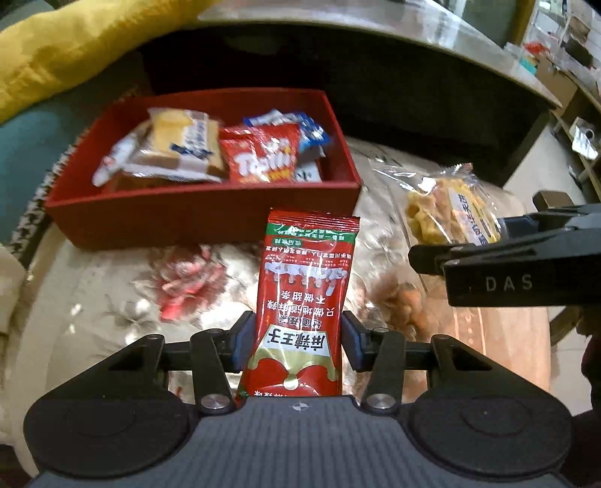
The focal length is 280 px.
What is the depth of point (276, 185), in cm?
20.1
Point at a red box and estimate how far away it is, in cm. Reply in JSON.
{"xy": [203, 214], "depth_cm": 21.4}
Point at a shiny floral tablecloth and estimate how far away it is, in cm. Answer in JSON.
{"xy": [113, 300], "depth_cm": 20.9}
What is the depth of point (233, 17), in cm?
24.4
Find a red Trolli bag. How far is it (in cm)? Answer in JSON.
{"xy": [263, 158], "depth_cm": 24.7}
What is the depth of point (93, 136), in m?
0.230
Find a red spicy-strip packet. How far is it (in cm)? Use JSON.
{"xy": [306, 300], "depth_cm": 15.5}
